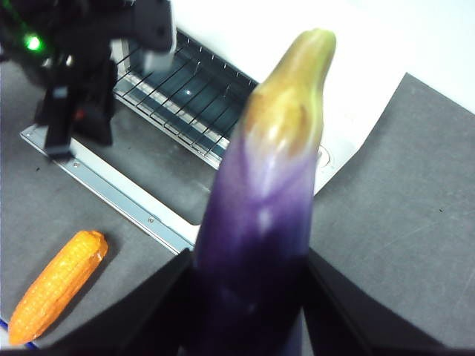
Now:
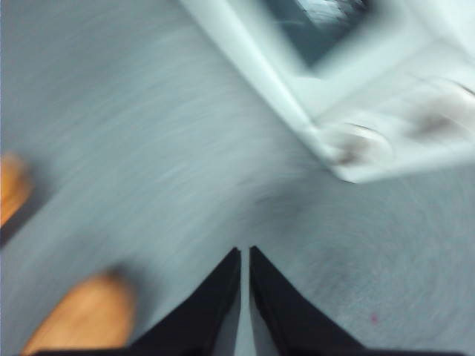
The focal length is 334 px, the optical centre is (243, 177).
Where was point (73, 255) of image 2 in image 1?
[145, 269]
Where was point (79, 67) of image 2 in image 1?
[141, 164]
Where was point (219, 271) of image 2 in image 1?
on the gripper
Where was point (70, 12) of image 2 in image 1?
[134, 135]
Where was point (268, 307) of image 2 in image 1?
on the gripper
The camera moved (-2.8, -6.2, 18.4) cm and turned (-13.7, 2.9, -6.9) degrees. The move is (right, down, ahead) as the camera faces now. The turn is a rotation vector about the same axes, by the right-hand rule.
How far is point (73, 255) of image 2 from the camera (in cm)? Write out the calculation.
Match in image 1: (145, 269)
Lens distortion: small
With the camera's turn undone = (145, 269) rotated by (13.7, -2.9, 6.9) degrees = (124, 175)
Shift in y = 175 - 255 = -80 px
Pixels from centre = 175 - 177 = -2 px
Depth = (focal length × move down - pixels from centre × move ahead) / shift = (334 × (-6.2) - (-2) × 18.4) / (-80) = (-2070.8 - (-36.8)) / (-80) = -2034 / (-80) = 25.4 cm
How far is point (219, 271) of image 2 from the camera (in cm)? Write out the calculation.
Match in image 1: it moves with the camera, so can't triangulate
Depth ≈ 10.0 cm
